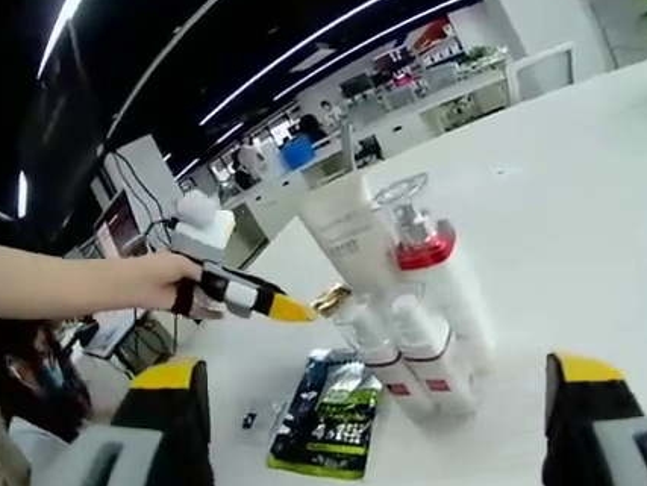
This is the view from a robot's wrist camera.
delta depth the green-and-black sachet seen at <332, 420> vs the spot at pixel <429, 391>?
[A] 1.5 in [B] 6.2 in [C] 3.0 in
C
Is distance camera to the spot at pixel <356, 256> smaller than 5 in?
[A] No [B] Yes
A
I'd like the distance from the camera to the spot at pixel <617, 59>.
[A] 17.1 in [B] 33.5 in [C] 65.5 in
C
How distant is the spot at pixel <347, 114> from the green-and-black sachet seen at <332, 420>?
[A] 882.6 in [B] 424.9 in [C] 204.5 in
C
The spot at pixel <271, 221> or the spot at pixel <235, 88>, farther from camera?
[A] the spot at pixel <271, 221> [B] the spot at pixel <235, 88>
B
